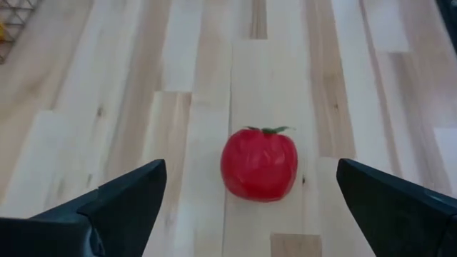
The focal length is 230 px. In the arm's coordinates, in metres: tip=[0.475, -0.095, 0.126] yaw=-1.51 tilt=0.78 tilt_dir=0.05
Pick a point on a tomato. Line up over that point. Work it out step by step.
Tomato: pixel (259, 161)
Going straight down, the gripper lands at: (243, 198)
Error right in the image ≈ 0.011 m
Error up in the image ≈ 0.023 m
Image right, in the arm's axes = (cos(yaw), sin(yaw)) = (cos(-1.51), sin(-1.51)) = (0.061, -0.998)
Image up, in the arm's axes = (-sin(yaw), cos(yaw)) = (0.998, 0.061)
Move = error right · image right + error up · image up = 0.011 · (0.061, -0.998) + 0.023 · (0.998, 0.061) = (0.024, -0.010) m
Target = tip + move = (0.475, -0.095) + (0.024, -0.010) = (0.499, -0.105) m
Length of the move = √(0.024² + (-0.010)²) = 0.026 m
Lined up to begin with (within 0.02 m)? 0.026 ≥ 0.02, so no
